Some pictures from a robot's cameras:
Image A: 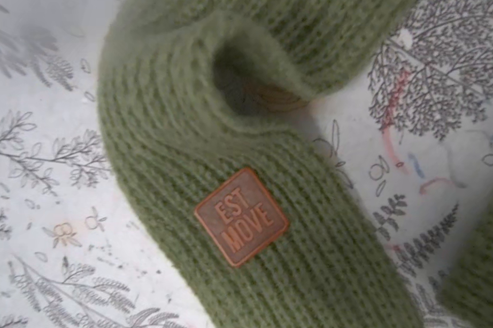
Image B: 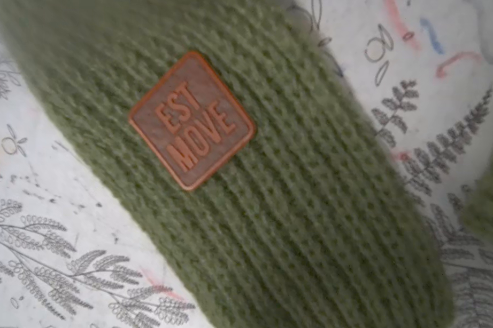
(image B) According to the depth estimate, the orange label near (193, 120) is 11cm from the camera.
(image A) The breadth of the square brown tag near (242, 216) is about 3cm.
